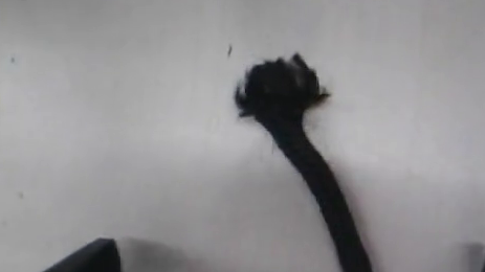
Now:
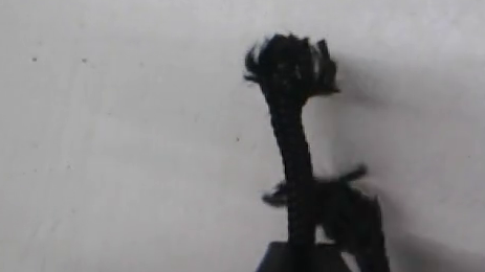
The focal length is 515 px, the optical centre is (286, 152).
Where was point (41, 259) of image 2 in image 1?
out of view
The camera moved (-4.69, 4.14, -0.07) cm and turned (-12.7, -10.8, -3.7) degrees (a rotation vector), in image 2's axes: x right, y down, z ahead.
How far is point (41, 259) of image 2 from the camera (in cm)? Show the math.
Same point in image 1: out of view, so can't triangulate
Depth ≈ 18.3 cm
